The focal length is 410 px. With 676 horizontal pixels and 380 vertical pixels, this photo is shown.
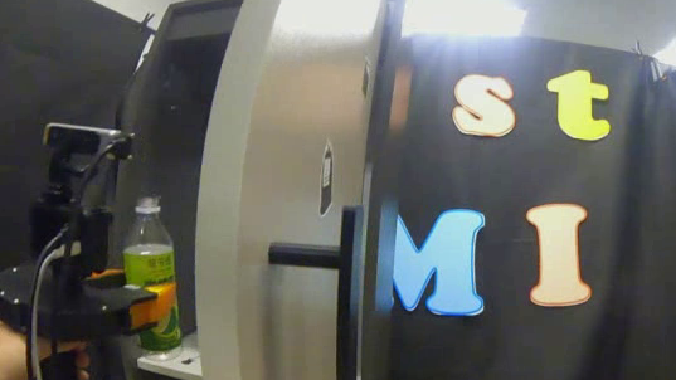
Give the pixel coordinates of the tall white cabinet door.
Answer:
[292, 160]

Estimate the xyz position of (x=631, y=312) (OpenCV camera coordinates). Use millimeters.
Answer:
(775, 362, 818)

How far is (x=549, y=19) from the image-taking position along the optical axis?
4.235ft

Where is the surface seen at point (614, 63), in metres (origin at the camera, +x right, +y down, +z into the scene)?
(0.918, -0.555, 1.107)

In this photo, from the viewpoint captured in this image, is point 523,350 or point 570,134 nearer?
point 523,350

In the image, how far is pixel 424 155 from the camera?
1075 millimetres

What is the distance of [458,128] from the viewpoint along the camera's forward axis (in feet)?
3.60

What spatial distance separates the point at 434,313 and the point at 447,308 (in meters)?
0.03

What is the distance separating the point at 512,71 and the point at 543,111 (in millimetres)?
195

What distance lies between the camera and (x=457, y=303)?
900 mm

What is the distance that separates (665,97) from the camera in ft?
3.05

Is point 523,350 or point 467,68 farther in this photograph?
point 467,68

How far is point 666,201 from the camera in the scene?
82.7cm

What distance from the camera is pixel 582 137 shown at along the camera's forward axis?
3.356 feet

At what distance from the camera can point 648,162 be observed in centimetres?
93.0

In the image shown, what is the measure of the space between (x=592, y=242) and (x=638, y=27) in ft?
3.54

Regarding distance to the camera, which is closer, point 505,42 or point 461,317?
point 461,317

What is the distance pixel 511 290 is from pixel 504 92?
0.68 m
